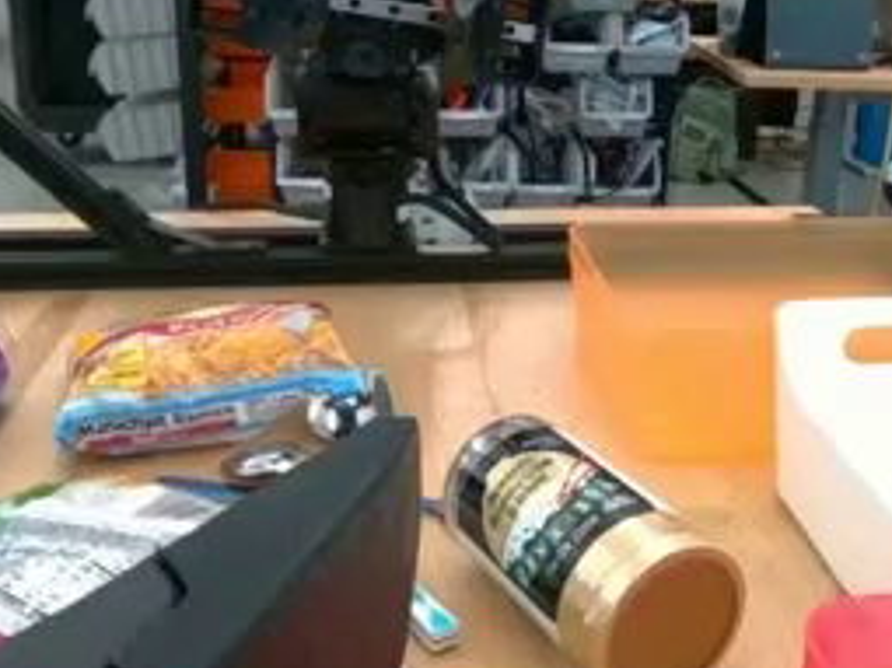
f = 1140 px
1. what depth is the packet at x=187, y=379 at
Roughly 51.0 cm
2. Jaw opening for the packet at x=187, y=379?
Roughly 6.3 cm
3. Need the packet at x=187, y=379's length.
Roughly 12.3 cm
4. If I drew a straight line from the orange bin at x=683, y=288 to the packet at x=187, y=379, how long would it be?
Roughly 30.3 cm
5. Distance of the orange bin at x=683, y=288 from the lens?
Roughly 68.8 cm
